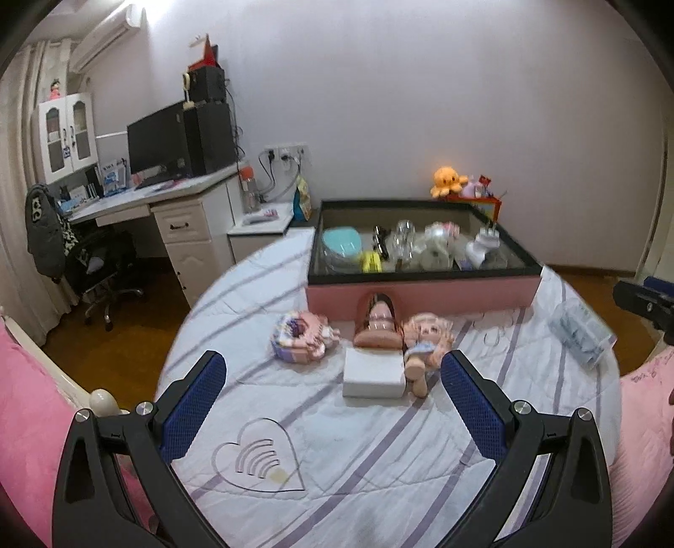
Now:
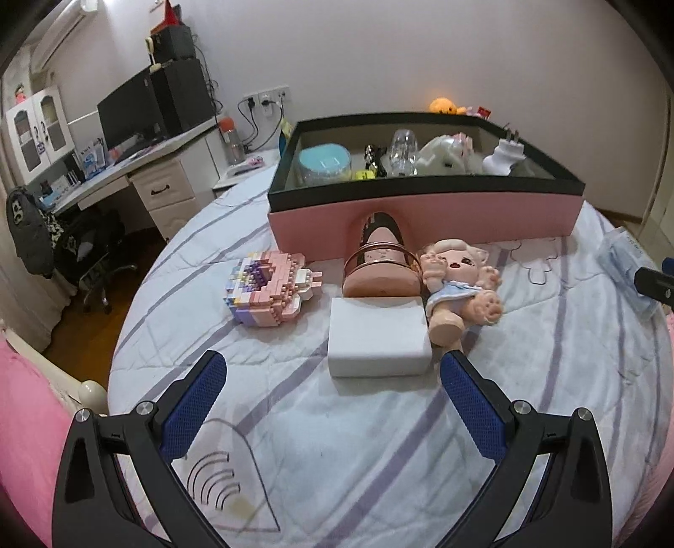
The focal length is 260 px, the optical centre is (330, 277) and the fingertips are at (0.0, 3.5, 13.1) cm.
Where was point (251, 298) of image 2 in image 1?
[292, 343]
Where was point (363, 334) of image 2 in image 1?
[365, 369]
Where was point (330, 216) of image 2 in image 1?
[346, 292]
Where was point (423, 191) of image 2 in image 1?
[412, 279]
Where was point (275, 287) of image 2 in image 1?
[309, 337]
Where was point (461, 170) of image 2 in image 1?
[445, 258]
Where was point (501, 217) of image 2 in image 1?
[469, 297]
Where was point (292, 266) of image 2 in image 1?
[320, 324]
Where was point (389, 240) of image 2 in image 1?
[385, 314]
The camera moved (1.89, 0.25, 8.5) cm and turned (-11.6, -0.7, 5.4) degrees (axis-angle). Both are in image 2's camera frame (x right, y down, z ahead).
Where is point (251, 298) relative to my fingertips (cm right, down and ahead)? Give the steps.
Match in image 1: (292, 343)
Lens distortion: small
Corrected for the turn = (292, 343) rotated by (11.6, 0.7, -5.4) degrees = (300, 292)
Parallax in x = 300 - 251 = 49 px
Pixels from centre = 300 - 330 = -30 px
Depth = (focal length · move right - pixels from centre · move ahead) / parallax = (260 · 1.89 - (-30) · 8.5) / 49 = (491.4 - (-255)) / 49 = 746.4 / 49 = 15.2 cm
Right of the camera ≈ -4.8 cm
Down from the camera ≈ 1.3 cm
Offset = (right, down, depth) - fingertips = (-4.8, 1.3, 15.2) - (0.0, 3.5, 13.1) = (-4.8, -2.2, 2.1) cm
Between the fingers? no
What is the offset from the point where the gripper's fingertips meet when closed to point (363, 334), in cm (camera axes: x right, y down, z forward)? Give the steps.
Match in image 1: (365, 369)
Lens distortion: too large to triangulate
Depth ≈ 11.5 cm
Right of the camera = (x - centre x) · depth / focal length = (363 - 330) · 11.5 / 260 = 1.5 cm
Down from the camera = (y - centre y) · depth / focal length = (334 - 277) · 11.5 / 260 = 2.5 cm
Offset = (right, down, depth) - fingertips = (1.5, 2.5, 11.5) - (0.0, 3.5, 13.1) = (1.5, -1.0, -1.6) cm
Between the fingers? maybe
